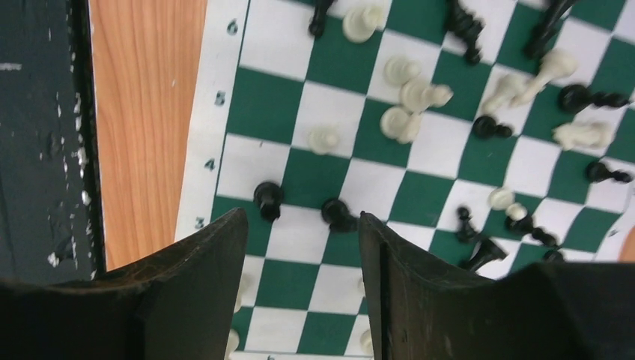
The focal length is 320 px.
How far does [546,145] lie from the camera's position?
217 mm

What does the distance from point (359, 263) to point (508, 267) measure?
0.396ft

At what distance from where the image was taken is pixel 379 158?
198 millimetres

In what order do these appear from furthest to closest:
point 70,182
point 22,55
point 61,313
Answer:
point 70,182 → point 22,55 → point 61,313

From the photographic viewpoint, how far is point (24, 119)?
0.160 metres

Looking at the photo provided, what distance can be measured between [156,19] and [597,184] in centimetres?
30.8

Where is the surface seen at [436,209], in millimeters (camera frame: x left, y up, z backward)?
(-82, -21, -216)

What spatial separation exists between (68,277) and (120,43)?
13.8 centimetres

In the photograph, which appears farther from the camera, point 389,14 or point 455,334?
point 389,14

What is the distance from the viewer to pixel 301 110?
182 millimetres

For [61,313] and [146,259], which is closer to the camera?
[61,313]

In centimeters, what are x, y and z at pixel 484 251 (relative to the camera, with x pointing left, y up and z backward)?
(-12.1, -5.2, -22.7)

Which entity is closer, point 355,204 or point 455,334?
point 455,334

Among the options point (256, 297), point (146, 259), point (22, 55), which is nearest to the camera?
point (146, 259)

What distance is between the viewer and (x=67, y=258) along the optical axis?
0.605ft

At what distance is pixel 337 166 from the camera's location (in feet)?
0.639

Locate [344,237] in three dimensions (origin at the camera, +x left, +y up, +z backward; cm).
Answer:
(-2.0, -3.8, -21.0)

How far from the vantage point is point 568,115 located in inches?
8.41

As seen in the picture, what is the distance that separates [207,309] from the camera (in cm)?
9.3

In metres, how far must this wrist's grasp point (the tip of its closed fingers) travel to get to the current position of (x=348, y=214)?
0.060

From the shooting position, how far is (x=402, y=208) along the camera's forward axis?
21.1 cm

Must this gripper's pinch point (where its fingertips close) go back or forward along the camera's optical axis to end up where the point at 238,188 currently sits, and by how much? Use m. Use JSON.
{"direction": "forward", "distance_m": 0.039}

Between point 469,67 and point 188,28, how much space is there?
16.0cm

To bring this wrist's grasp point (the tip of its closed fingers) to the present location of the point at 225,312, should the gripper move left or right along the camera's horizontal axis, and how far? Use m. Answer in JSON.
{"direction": "left", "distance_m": 0.025}

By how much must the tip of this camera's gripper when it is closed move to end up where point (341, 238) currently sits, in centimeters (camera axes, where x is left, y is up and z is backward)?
(-2.3, -2.1, -6.0)

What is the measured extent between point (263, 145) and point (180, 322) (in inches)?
4.77

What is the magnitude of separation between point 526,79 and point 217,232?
20.5 centimetres
